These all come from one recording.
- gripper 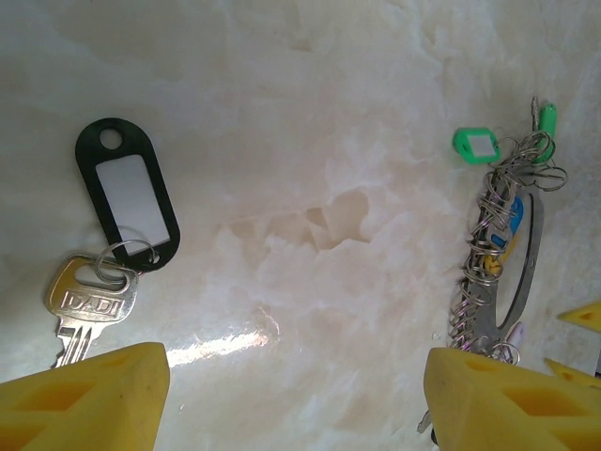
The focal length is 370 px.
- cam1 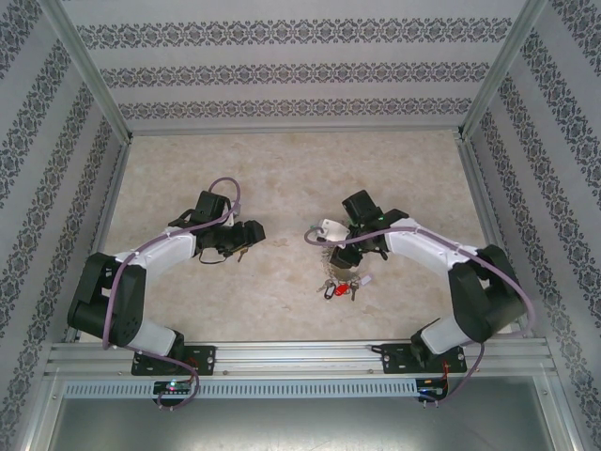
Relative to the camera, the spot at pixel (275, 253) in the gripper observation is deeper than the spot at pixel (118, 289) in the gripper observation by 3.6 cm.
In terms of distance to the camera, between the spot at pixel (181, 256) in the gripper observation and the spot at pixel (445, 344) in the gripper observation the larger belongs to the spot at pixel (445, 344) in the gripper observation.
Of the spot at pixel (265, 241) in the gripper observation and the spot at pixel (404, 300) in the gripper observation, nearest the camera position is the spot at pixel (265, 241) in the gripper observation.
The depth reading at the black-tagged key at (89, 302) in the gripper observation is 11.4 cm.
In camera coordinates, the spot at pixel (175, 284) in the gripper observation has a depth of 13.1 cm.
